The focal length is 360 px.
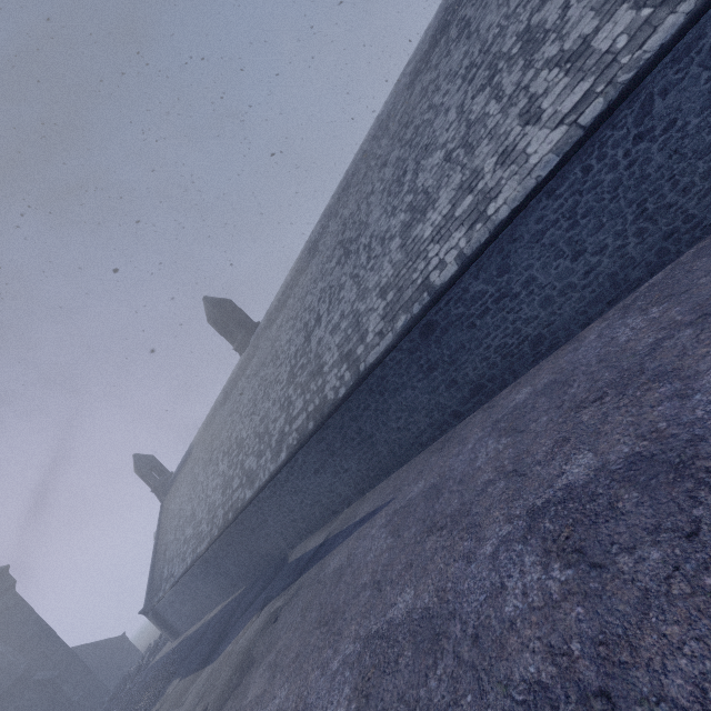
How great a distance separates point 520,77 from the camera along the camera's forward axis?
7883 mm

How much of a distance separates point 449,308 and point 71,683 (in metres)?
46.2

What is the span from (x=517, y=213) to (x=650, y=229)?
7.67 feet

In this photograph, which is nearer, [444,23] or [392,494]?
[392,494]

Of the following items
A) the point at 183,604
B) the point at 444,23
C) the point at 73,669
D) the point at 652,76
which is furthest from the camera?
the point at 73,669

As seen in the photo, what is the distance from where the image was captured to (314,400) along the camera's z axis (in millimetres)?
12305

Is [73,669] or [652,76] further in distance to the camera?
[73,669]

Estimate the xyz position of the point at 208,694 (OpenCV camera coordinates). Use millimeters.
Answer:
(-4121, 9502, 9953)

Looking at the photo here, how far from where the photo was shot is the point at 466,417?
9.62 m

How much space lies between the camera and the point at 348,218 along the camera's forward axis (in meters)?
13.8

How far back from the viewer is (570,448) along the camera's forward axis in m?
4.98

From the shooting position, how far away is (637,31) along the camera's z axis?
595cm

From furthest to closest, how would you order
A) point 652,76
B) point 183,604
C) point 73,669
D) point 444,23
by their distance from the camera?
point 73,669, point 183,604, point 444,23, point 652,76

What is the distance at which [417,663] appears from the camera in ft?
14.0

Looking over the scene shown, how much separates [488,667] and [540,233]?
23.7 ft

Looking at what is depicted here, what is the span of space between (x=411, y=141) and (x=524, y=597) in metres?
11.7

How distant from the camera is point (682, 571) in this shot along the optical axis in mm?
2723

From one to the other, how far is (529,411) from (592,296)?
2834mm

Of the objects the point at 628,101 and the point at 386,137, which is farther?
the point at 386,137

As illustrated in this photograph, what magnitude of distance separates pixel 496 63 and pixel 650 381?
8.44m

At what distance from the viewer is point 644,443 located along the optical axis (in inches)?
156

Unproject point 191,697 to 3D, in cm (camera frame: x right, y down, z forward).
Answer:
(-514, 1072, 1116)

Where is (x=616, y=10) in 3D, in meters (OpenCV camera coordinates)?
(4.66, -6.17, 6.36)
